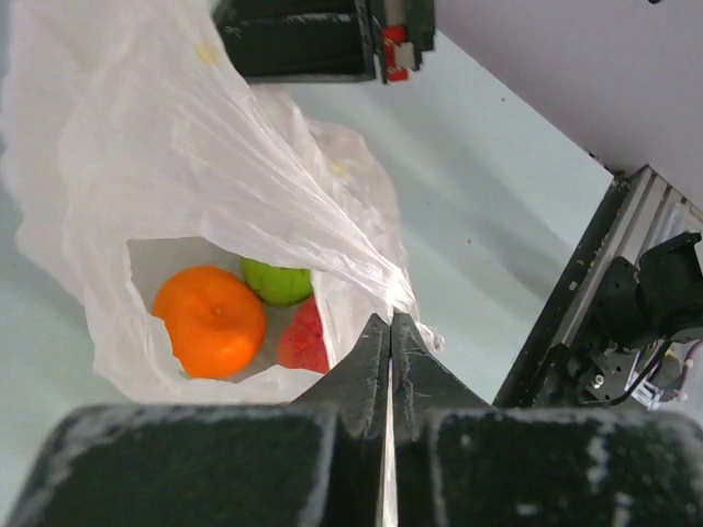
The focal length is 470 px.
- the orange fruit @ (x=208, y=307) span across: 6.8 centimetres
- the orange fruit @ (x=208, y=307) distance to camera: 33.9 centimetres
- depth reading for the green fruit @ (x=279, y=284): 37.8 centimetres
